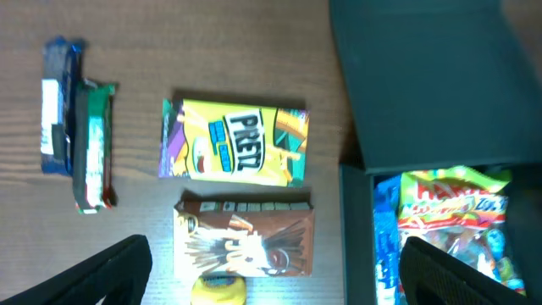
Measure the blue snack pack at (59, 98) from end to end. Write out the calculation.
Actual span ≈ 13.9 cm
Edges: (53, 172), (64, 38)
Apparent span = sqrt((64 - 53)^2 + (172 - 38)^2) = 134 px
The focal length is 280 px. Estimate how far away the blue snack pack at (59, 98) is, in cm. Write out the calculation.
Distance from the camera = focal length * actual span / apparent span = 280 * 13.9 / 134 = 29.0 cm
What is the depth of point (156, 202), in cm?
30.6
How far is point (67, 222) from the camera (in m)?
0.301
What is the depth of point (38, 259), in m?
0.303
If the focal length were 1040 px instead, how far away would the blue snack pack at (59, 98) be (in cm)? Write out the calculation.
Distance from the camera = focal length * actual span / apparent span = 1040 * 13.9 / 134 = 107.9 cm
